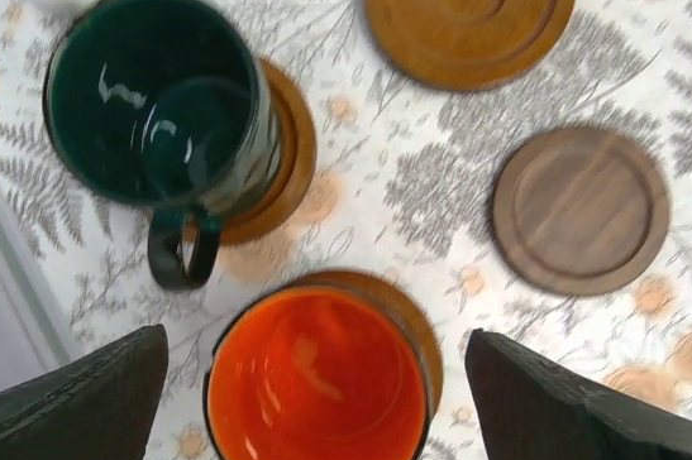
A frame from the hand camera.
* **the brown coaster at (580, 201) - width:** 3 inches
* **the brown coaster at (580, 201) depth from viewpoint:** 11 inches
